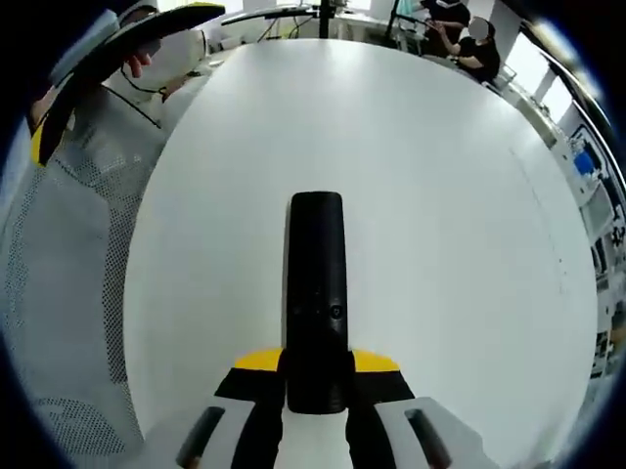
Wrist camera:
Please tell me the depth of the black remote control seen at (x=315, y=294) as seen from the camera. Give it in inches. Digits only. 4.7
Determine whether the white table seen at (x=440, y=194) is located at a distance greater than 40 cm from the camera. no
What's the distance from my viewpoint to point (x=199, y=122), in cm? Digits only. 19.9
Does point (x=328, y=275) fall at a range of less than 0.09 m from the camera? no
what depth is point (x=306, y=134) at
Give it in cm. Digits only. 18.7
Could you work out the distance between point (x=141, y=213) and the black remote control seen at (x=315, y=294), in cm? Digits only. 19.2
